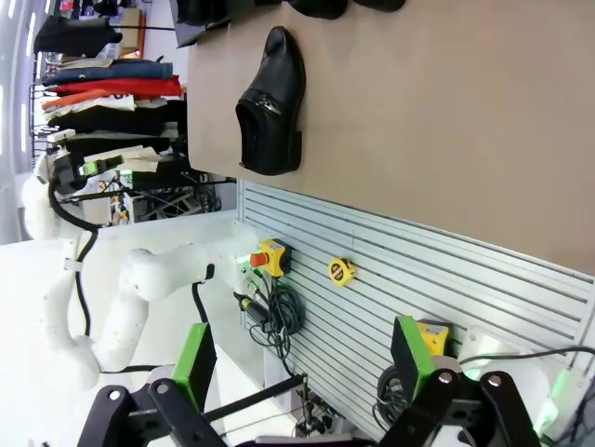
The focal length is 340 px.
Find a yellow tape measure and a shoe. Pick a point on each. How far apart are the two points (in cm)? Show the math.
Yellow tape measure: pixel (341, 272), depth ≈ 73.5 cm
Shoe: pixel (267, 109), depth ≈ 52.5 cm
Difference across the image ≈ 32.3 cm
Depth difference = 73.5 − 52.5 = 21.0 cm
Straight-line distance = √(difference across the image² + depth difference²) = √(32.3² + 21.0²) = 38.5 cm
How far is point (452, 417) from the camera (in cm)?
9.3
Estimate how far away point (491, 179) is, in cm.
33.1
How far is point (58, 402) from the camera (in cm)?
148.3
